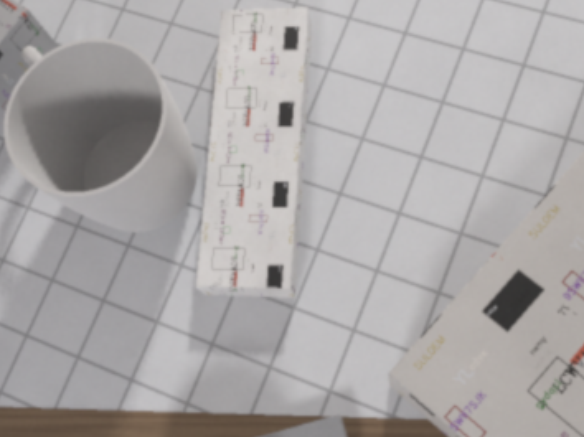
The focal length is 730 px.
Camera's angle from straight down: 20°
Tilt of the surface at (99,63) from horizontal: 88°
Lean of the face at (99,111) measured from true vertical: 7°
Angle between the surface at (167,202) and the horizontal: 83°
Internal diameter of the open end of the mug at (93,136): 93 millimeters
